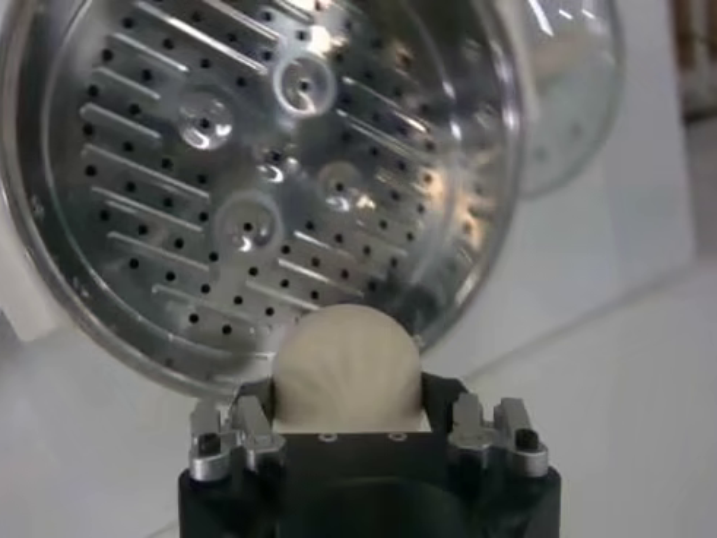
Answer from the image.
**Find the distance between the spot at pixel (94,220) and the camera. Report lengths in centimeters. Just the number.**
29.6

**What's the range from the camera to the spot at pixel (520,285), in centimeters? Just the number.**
60.9

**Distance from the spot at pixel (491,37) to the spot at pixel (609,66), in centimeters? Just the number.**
38.0

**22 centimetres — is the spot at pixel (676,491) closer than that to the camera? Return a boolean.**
false

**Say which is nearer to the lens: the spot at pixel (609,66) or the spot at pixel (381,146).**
spot at pixel (381,146)

